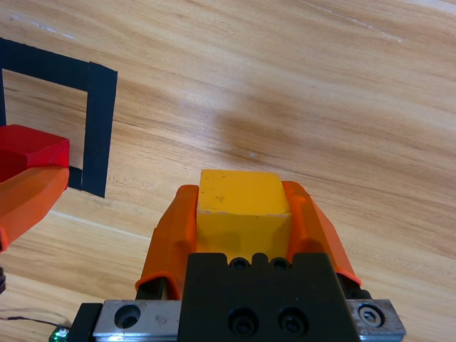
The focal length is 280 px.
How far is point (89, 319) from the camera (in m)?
0.073
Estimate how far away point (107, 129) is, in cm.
20.5
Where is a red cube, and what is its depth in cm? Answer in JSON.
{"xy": [27, 147], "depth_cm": 16.5}
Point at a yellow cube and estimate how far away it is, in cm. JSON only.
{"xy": [243, 211], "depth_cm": 11.9}
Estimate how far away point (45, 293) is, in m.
0.284
